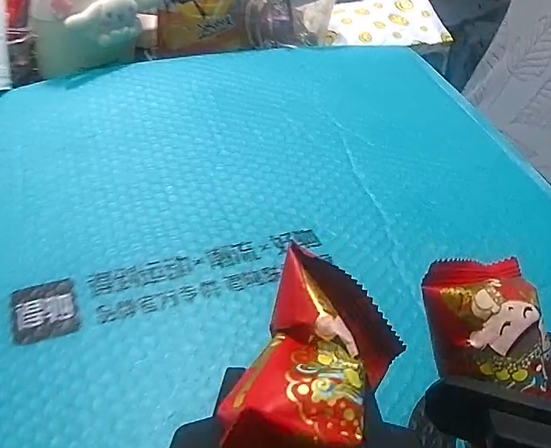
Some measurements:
Camera distance of the teal mat at (152, 170) in millimeters? A rough figure will do.
Roughly 318 millimeters.
Camera distance of the red snack pack at (302, 415) in millimeters? A rough figure will do.
Roughly 86 millimeters.
Camera distance of the point at (424, 76) in millimeters? A rough figure will do.
Roughly 462 millimeters.
Camera distance of the point at (63, 443) in millimeters? A rough figure will do.
Roughly 182 millimeters.
Camera distance of the point at (305, 288) in millimeters? A rough figure will do.
Roughly 107 millimeters.
Camera distance of the point at (89, 148) in millimeters? A rough figure will do.
Roughly 324 millimeters.
